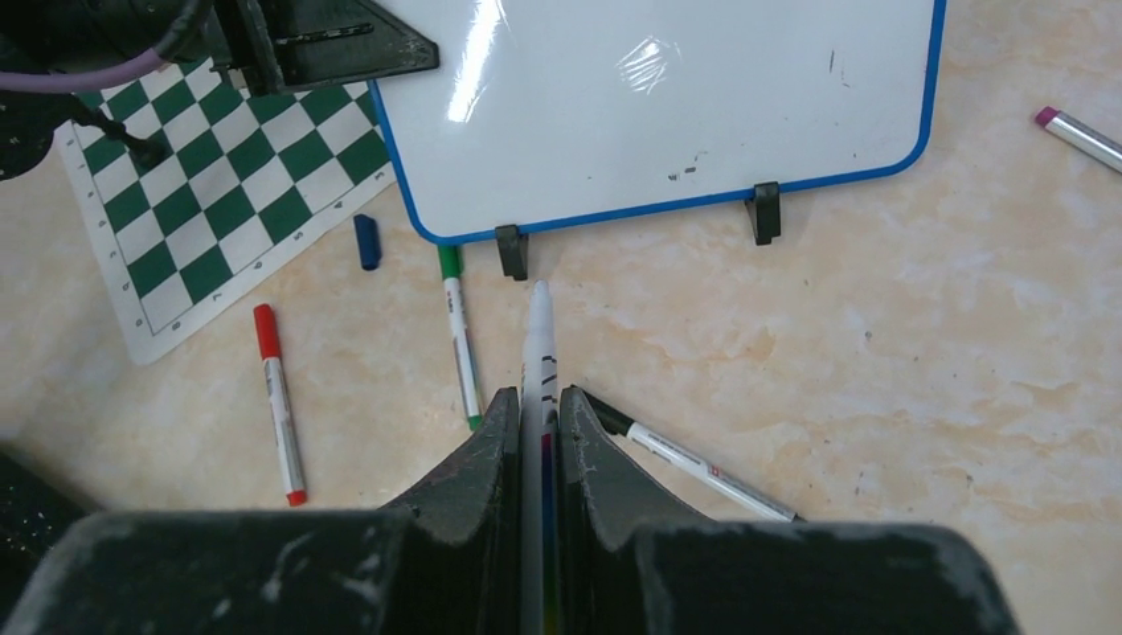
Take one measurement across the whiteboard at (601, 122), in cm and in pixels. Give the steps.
Physical span ≈ 30.2 cm
Opposite edges: (381, 122), (929, 122)
Span in the image = 929 - 381 = 548 px
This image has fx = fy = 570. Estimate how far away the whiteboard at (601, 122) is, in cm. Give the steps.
Depth = focal length × physical span / span in the image = 570 × 30.2 / 548 = 31.4 cm
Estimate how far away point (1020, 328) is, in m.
0.30
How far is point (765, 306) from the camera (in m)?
0.33
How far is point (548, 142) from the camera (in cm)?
32.2
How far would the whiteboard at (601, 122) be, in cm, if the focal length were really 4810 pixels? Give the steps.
Depth = focal length × physical span / span in the image = 4810 × 30.2 / 548 = 265.1 cm
